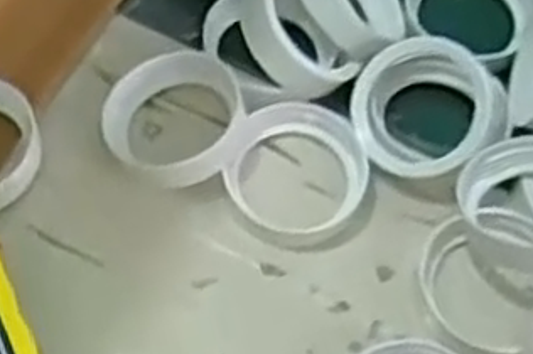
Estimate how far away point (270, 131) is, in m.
0.408
